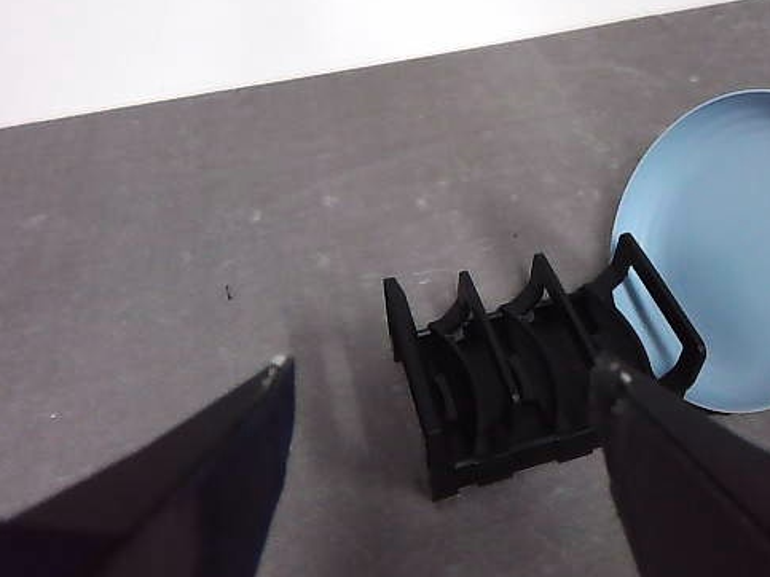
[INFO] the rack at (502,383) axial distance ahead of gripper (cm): 25.7
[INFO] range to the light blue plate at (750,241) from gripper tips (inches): 15.5
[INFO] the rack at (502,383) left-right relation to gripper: right
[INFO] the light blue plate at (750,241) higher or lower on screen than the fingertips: higher
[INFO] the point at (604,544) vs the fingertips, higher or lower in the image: lower
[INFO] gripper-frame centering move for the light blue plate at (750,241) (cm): right 19.9, down 9.8
